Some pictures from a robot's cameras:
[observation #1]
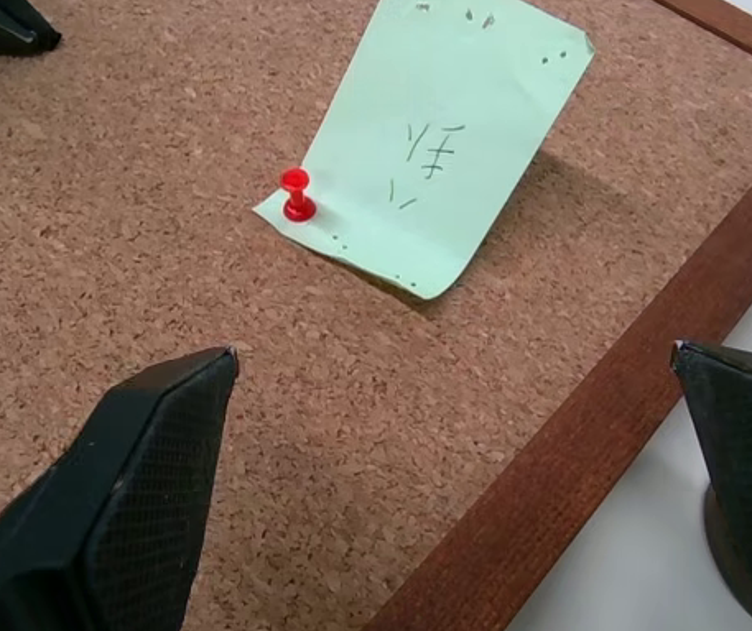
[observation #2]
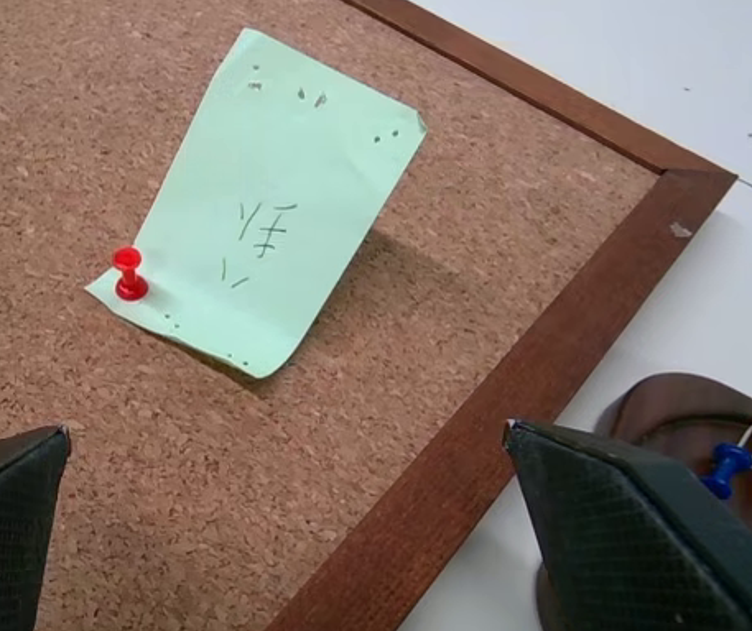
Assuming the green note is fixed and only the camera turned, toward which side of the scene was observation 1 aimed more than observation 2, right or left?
left

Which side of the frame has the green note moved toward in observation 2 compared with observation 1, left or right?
left

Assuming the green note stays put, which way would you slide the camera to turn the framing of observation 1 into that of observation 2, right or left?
right

